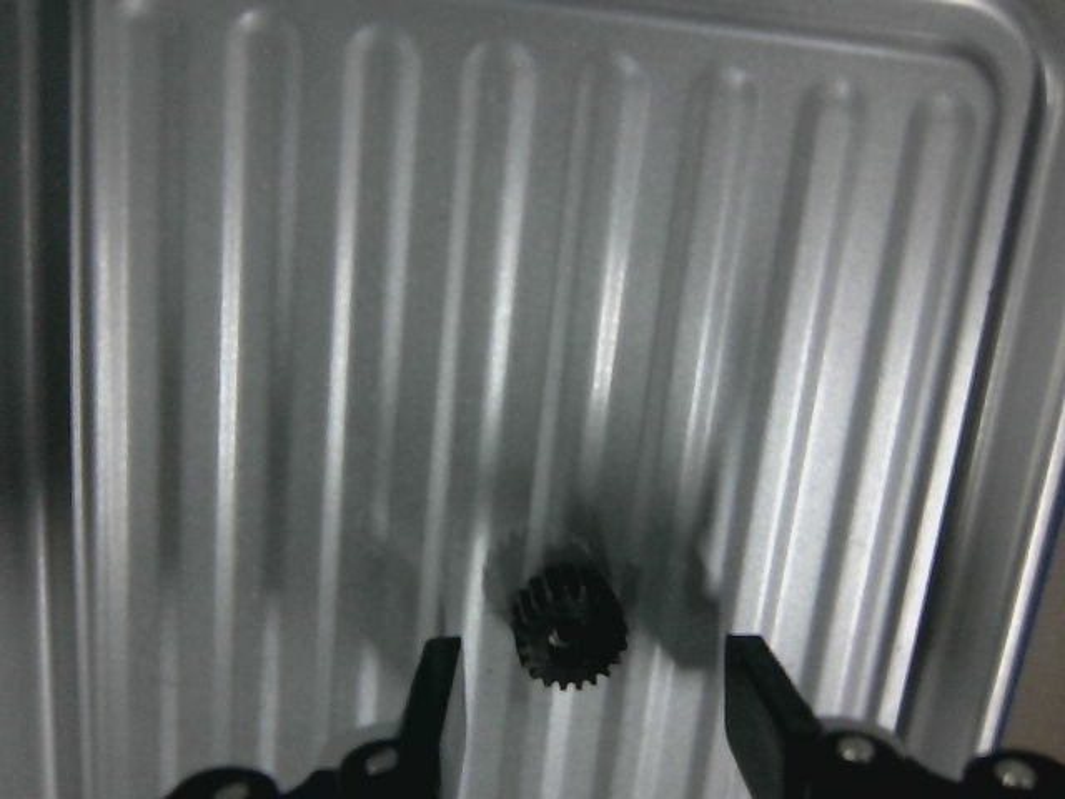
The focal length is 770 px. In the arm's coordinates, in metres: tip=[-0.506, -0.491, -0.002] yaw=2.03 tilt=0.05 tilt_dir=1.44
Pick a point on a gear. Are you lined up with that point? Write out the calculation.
Gear: at (568, 620)
Spot straight below the gripper: (592, 678)
Gap right in the picture ≈ -0.006 m
Gap up in the picture ≈ 0.019 m
Picture right, in the arm's axes = (cos(yaw), sin(yaw)) = (cos(2.03), sin(2.03)) = (-0.443, 0.896)
Picture up, in the arm's axes = (-sin(yaw), cos(yaw)) = (-0.896, -0.443)
Move = gap right × picture right + gap up × picture up = -0.006 × (-0.443, 0.896) + 0.019 × (-0.896, -0.443) = (-0.014, -0.014) m
Target = tip + move = (-0.506, -0.491) + (-0.014, -0.014) = (-0.520, -0.505) m
Length of the move = √((-0.014)² + (-0.014)²) = 0.01980 m
Lined up (within 0.02 m)? 0.01980 < 0.02, so yes
